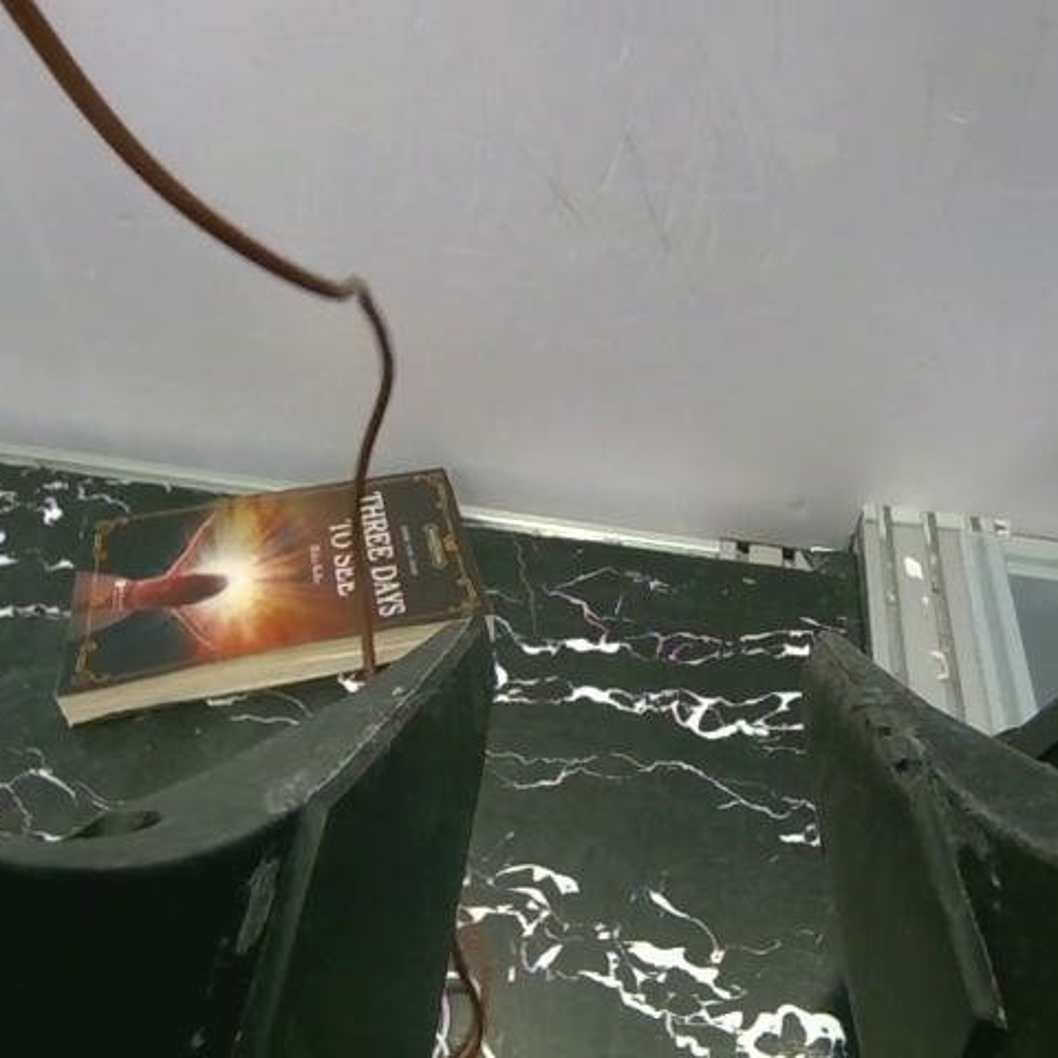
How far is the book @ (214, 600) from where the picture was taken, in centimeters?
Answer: Its depth is about 50.5 centimeters.
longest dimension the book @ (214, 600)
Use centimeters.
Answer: Roughly 20.8 centimeters.
